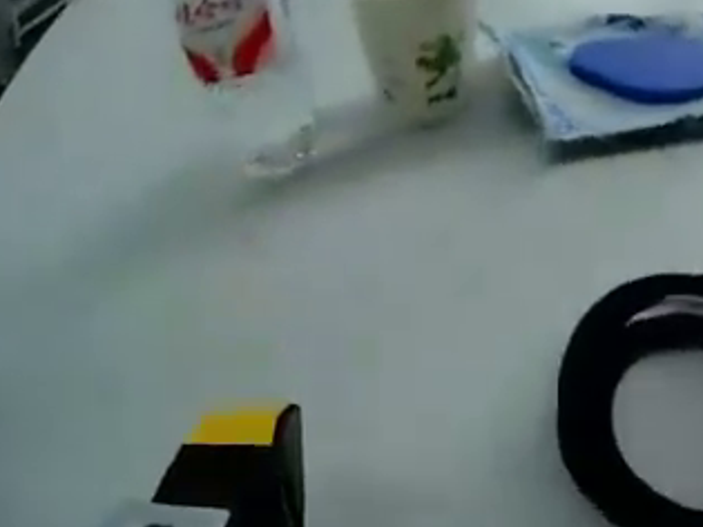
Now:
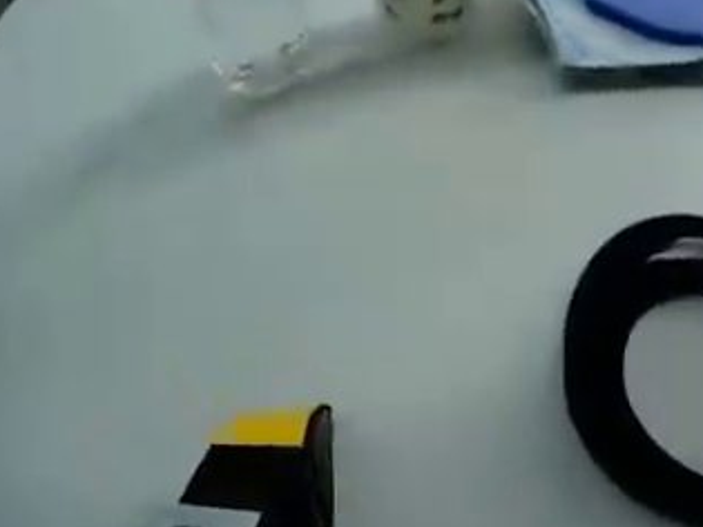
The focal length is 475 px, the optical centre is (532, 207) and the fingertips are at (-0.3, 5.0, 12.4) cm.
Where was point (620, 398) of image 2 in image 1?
[611, 445]
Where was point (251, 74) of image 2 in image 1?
[261, 157]
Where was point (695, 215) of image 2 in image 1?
[682, 274]
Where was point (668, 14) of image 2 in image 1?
[649, 74]
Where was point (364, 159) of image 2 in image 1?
[374, 240]
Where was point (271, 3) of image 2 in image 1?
[277, 92]
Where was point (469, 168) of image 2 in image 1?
[468, 246]
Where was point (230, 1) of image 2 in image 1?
[239, 94]
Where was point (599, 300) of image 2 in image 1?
[591, 355]
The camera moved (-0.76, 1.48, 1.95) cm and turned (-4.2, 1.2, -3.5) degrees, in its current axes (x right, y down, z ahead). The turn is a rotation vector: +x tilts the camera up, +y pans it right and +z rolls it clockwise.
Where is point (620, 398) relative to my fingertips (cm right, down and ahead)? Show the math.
Same point in image 1: (611, 445)
Lens distortion: large, but it mostly cancels out here
Without the rotation = (611, 445) rotated by (4.2, -1.2, 3.5) degrees = (585, 406)
Parallax in x = 585 - 620 = -35 px
Pixels from centre = 585 - 532 = 53 px
Depth = (focal length * move right - pixels from centre * move ahead) / parallax = (475 * (-0.76) - 53 * 1.95) / (-35) = (-361 - 103.35) / (-35) = -464.35 / (-35) = 13.3 cm
Right of the camera ~ 2.7 cm
Down from the camera ~ 5.7 cm
Offset = (right, down, depth) - fingertips = (2.7, 5.7, 13.3) - (-0.3, 5.0, 12.4) = (3.0, 0.7, 0.9) cm
Between the fingers? maybe
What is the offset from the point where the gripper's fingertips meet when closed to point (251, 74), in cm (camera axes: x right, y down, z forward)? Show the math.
Same point in image 1: (261, 157)
Lens distortion: too large to triangulate
Estimated depth ~ 18.4 cm
Right of the camera ~ -12.9 cm
Down from the camera ~ -6.1 cm
Offset = (right, down, depth) - fingertips = (-12.9, -6.1, 18.4) - (-0.3, 5.0, 12.4) = (-12.6, -11.1, 6.0) cm
Between the fingers? no
